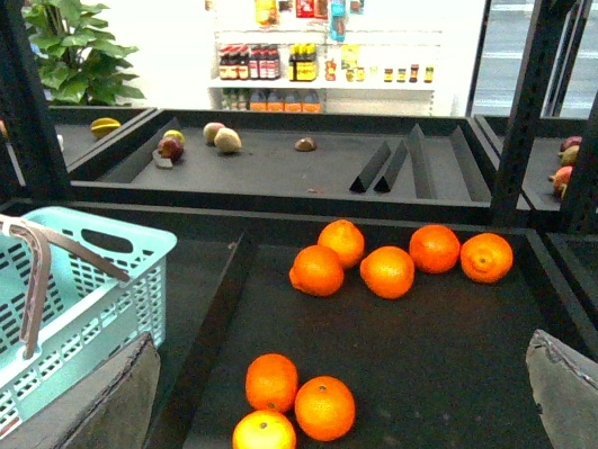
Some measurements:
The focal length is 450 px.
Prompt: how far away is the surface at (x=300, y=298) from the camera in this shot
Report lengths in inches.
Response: 32.2 inches.

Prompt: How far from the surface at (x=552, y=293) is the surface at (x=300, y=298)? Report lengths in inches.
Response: 16.9 inches.

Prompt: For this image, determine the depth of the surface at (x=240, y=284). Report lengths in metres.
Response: 0.829 metres.

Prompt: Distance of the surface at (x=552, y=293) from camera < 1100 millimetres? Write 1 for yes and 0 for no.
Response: 1

